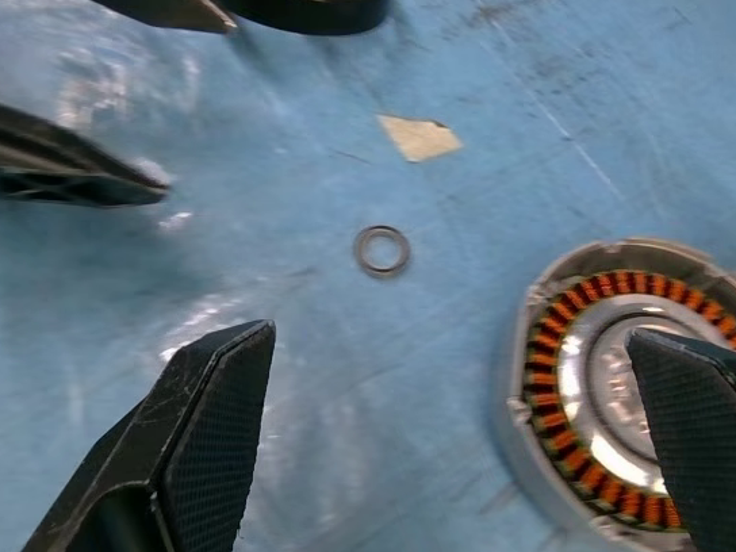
<question>What's the distance from my viewpoint to point x=153, y=310? Answer in millimeters.</question>
<answer>179 millimetres</answer>
<question>What's the distance from my viewpoint to point x=364, y=540? Answer in millimeters.</question>
<answer>155 millimetres</answer>
<question>What's the distance from my viewpoint to point x=463, y=76? Answer in millimeters.</question>
<answer>242 millimetres</answer>
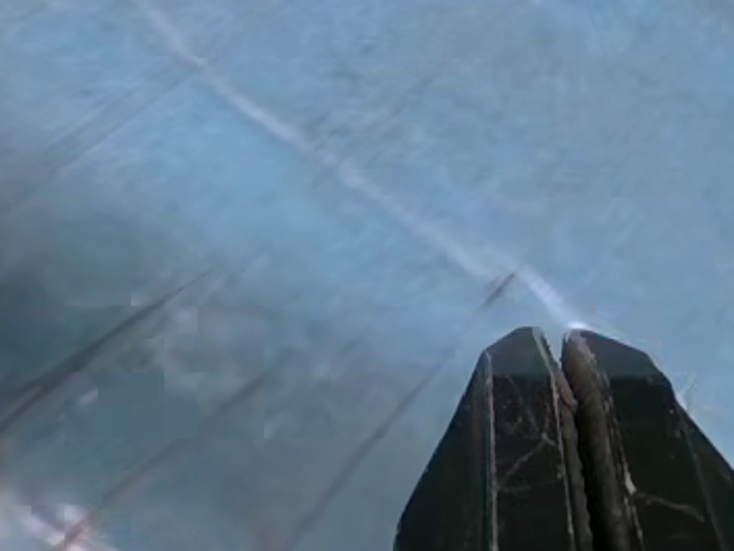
<question>What's the distance from my viewpoint to point x=150, y=186? Answer in millimeters.</question>
<answer>161 millimetres</answer>
<question>What's the distance from my viewpoint to point x=572, y=487? Answer in millimeters.</question>
<answer>66 millimetres</answer>
<question>What's the distance from my viewpoint to point x=525, y=479? Answer in millimeters.</question>
<answer>66 millimetres</answer>
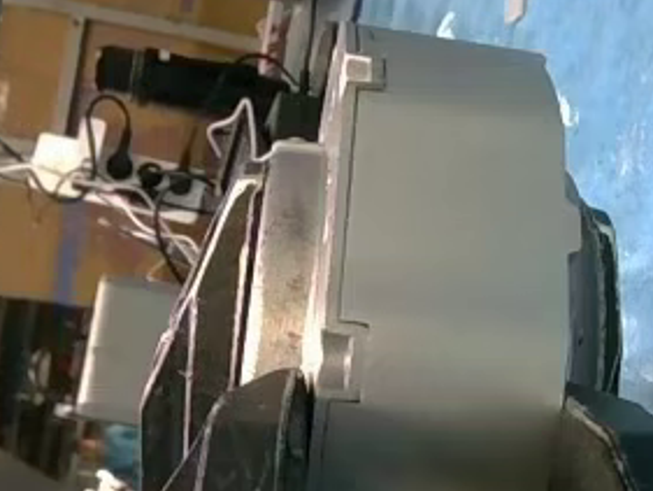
<question>What's the distance from my viewpoint to point x=468, y=226? Answer in millimeters.</question>
<answer>90 millimetres</answer>
<question>What's the distance from my viewpoint to point x=361, y=224? Answer in millimeters.</question>
<answer>89 millimetres</answer>
<question>What's the distance from my viewpoint to point x=517, y=368? Answer in millimeters.</question>
<answer>88 millimetres</answer>
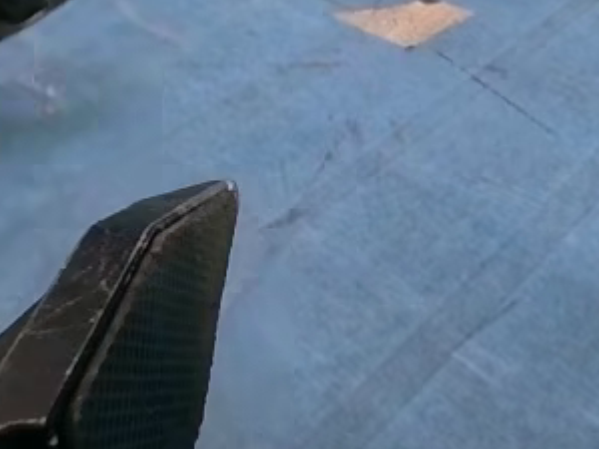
<question>What's the distance from my viewpoint to point x=147, y=111? Answer in millimeters.</question>
<answer>190 millimetres</answer>
<question>What's the distance from my viewpoint to point x=523, y=9? Answer in millimeters.</question>
<answer>202 millimetres</answer>
<question>What's the distance from my viewpoint to point x=211, y=345? Answer in millimeters.</question>
<answer>98 millimetres</answer>
